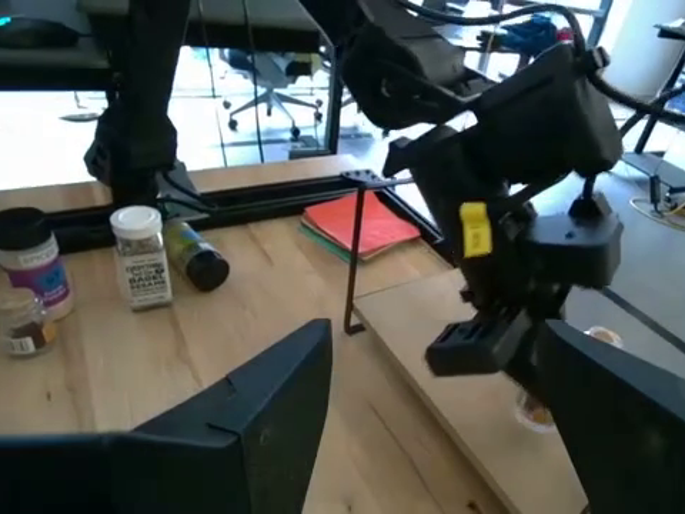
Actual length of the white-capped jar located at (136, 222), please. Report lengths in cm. about 11.0 centimetres
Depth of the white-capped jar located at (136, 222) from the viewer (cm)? about 45.2 centimetres
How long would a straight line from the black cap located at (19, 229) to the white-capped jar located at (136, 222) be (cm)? about 9.4 centimetres
